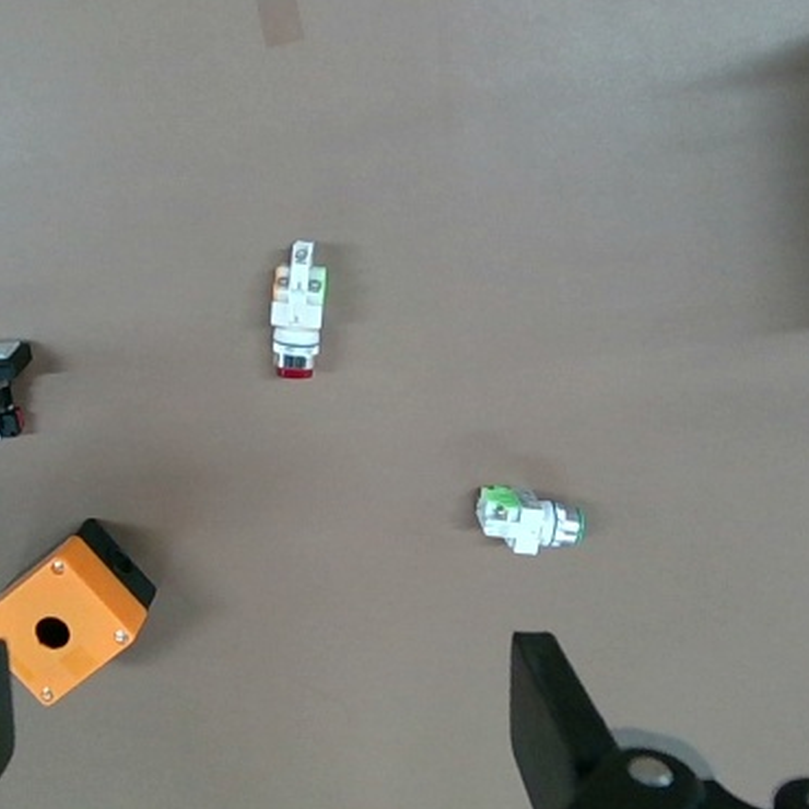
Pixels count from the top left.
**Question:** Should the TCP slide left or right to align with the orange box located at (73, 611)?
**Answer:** Left.

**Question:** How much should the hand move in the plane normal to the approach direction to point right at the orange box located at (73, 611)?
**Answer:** Left 5.6 in, then down 5.4 in.

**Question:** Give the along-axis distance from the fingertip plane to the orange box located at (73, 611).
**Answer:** 13.5 in.

